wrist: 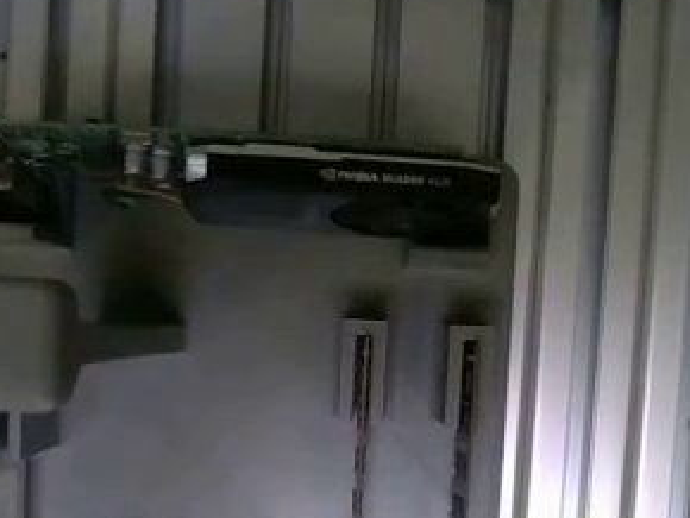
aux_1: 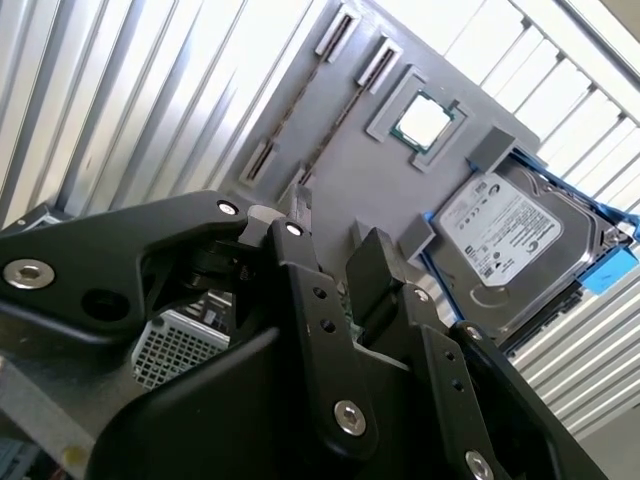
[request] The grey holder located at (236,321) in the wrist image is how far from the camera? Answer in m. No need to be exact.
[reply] 0.33 m
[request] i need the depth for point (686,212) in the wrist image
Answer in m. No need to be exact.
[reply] 0.34 m
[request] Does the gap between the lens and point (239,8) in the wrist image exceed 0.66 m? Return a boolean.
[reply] False
